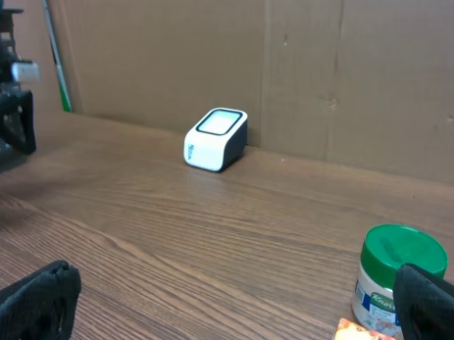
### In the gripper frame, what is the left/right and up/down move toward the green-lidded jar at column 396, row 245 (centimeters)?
right: 13.3 cm and down: 10.9 cm

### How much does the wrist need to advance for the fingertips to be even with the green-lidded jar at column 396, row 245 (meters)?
0.150 m

